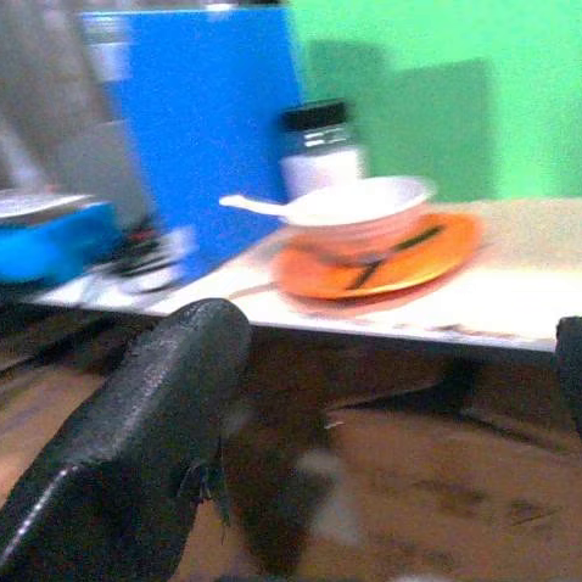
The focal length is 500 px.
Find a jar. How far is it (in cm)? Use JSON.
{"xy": [322, 152], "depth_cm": 64.2}
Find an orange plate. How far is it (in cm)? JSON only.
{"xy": [381, 250], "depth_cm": 49.5}
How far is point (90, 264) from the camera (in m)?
0.682
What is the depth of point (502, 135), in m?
0.617
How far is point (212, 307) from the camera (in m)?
0.090
